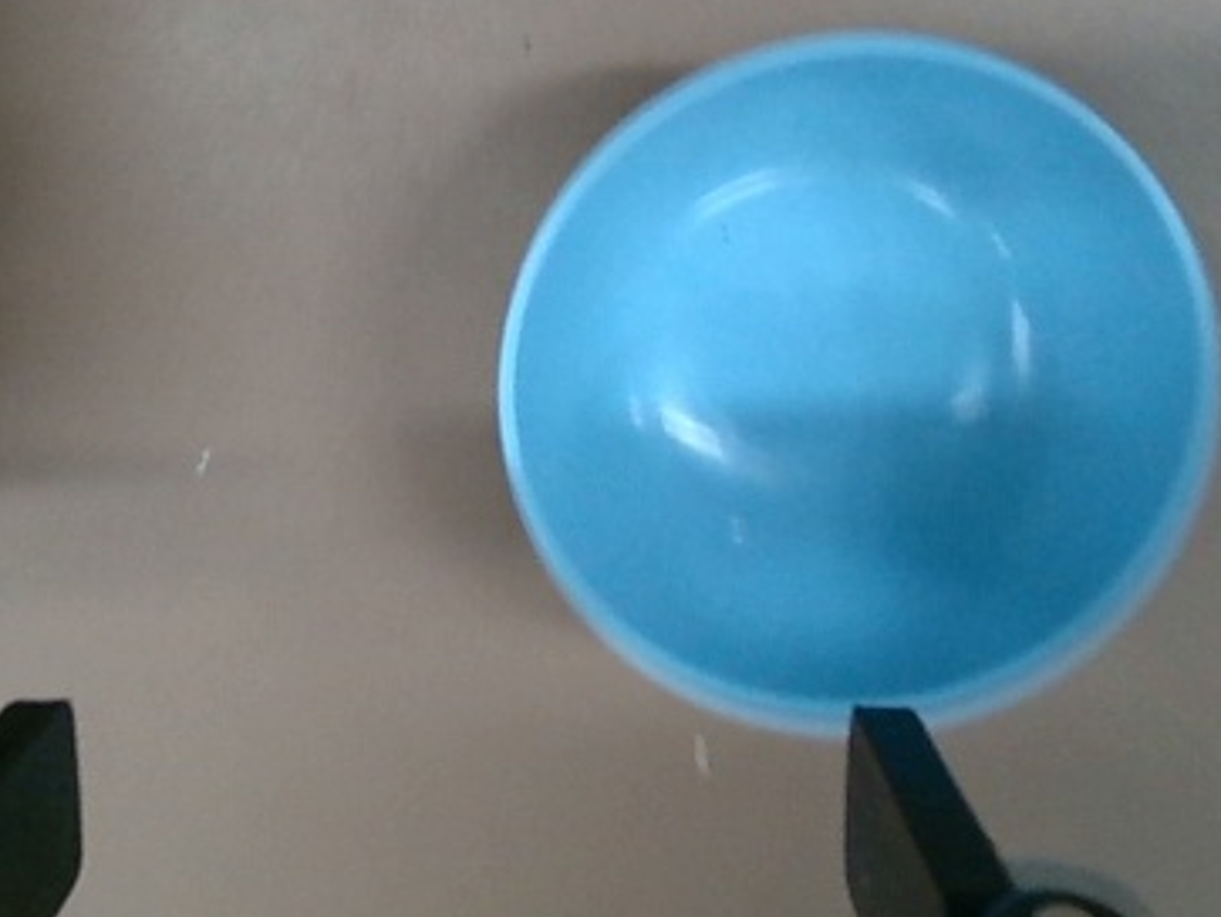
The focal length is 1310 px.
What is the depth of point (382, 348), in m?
0.301
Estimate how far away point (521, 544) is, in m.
0.310
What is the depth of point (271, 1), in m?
0.287
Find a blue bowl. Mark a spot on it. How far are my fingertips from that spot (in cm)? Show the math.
Where the fingertips would meet: at (461, 785), depth ≈ 16.4 cm
Blue bowl: at (858, 396), depth ≈ 29.0 cm
Forward = object depth − fingertip depth = 29.0 − 16.4 = 12.6 cm
Right of the fingertips ≈ 8.0 cm
Down from the fingertips ≈ -3.9 cm
Straight-line distance = √(forward² + right² + down²) = √(12.6² + 8.0² + (-3.9)²) = 15.4 cm
